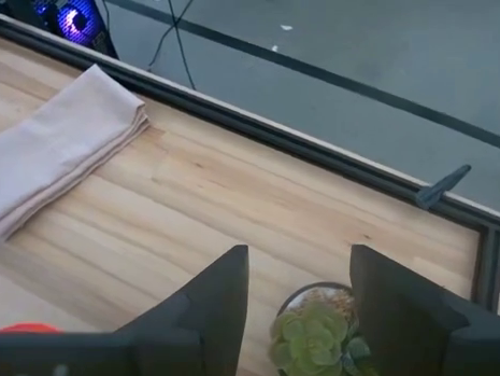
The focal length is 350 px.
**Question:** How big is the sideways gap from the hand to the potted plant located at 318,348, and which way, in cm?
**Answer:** 2.7 centimeters to the right.

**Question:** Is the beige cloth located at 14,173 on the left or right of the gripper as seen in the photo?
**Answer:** Left.

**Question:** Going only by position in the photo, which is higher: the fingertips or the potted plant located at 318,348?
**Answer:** The fingertips.

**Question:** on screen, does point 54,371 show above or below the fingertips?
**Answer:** Below.

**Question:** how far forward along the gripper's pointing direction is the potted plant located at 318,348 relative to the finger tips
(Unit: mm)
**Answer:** 121 millimeters.

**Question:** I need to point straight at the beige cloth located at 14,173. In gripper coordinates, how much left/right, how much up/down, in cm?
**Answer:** 30.8 centimeters to the left / 6.0 centimeters down.

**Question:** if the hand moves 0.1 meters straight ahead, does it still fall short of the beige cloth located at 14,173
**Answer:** Yes.

